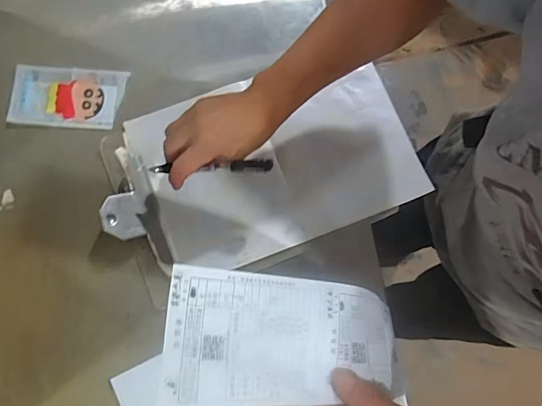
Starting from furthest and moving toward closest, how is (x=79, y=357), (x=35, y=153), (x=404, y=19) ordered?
(x=35, y=153) → (x=79, y=357) → (x=404, y=19)

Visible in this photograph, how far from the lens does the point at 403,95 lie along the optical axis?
1.378 meters

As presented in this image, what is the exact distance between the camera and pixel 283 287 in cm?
32.9

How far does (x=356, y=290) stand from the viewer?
36.5cm

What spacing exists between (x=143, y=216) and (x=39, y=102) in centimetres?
20.3

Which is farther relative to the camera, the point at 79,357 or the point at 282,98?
the point at 79,357

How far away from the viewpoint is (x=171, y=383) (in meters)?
0.276

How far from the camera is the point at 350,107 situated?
53.7 centimetres

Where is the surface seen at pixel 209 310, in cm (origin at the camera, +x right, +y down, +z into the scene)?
(-4.4, 7.7, 30.1)

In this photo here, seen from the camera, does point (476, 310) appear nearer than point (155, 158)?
No

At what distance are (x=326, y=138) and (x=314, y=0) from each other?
0.240 metres

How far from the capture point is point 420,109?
1322 mm

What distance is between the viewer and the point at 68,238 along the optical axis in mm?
507

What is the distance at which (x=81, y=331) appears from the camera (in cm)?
48.8

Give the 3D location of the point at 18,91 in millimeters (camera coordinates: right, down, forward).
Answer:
(-321, -142, 538)

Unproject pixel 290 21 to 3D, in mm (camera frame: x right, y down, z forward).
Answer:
(30, -278, 648)

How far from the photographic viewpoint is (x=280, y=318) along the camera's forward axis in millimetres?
324

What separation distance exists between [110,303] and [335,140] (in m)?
0.336

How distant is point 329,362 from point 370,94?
34.1 centimetres

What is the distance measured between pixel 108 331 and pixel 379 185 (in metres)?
0.364

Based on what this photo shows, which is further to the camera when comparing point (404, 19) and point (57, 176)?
point (57, 176)

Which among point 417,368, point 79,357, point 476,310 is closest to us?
point 79,357

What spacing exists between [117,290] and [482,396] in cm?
112.7
